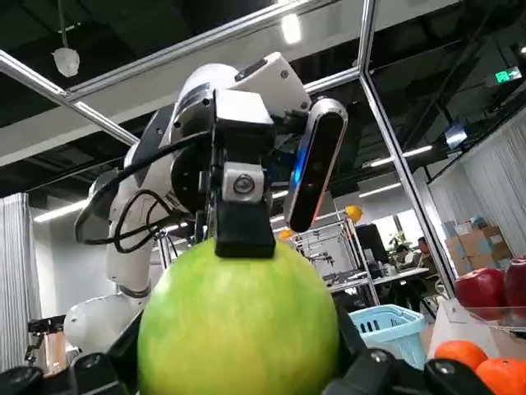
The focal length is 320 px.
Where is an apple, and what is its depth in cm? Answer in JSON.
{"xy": [479, 288], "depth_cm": 46.9}
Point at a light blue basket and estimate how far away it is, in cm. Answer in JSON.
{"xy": [393, 329], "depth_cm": 59.5}
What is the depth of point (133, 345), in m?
0.112
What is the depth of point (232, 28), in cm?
104.6
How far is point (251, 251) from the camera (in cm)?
11.3
